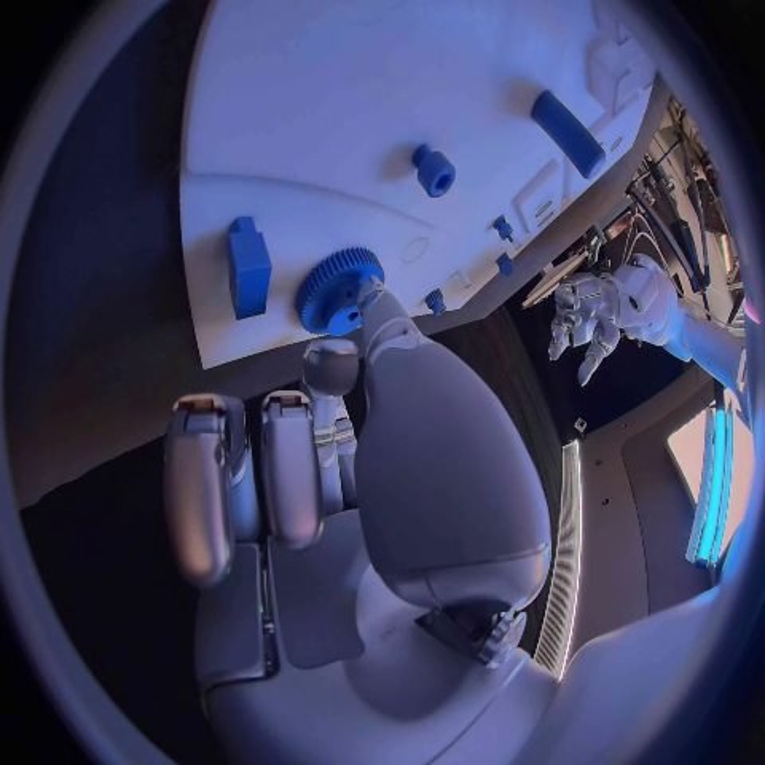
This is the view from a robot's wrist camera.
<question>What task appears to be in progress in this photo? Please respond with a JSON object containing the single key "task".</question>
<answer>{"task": "handling blue parts on a white board"}</answer>
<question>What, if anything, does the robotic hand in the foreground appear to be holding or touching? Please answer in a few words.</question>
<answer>A large blue gear</answer>
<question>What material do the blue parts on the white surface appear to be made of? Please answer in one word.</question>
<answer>Plastic</answer>
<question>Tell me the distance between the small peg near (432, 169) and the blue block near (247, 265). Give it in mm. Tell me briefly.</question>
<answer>Around 68 millimetres.</answer>
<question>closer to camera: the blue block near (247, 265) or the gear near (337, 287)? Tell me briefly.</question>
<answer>the blue block</answer>
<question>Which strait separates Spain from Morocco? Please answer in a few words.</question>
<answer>The Strait of Gibraltar</answer>
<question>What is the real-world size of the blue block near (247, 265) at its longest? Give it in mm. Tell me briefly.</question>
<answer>Somewhere around 31 millimetres.</answer>
